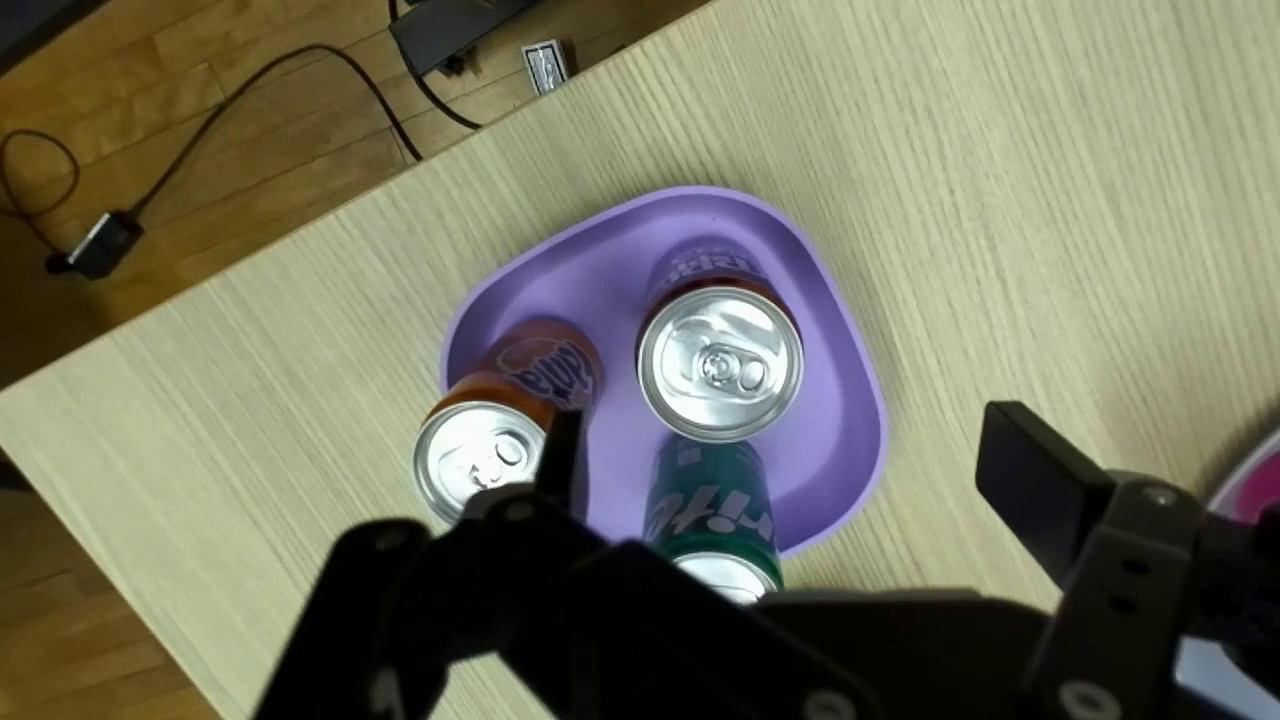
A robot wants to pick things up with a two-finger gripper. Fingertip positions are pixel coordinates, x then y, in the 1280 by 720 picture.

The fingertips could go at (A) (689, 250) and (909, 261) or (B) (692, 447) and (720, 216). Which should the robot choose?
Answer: B

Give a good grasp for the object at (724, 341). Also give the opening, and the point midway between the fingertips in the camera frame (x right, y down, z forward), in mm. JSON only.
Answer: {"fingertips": [[613, 351], [822, 325]], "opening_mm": 76, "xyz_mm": [26, -5, 266]}

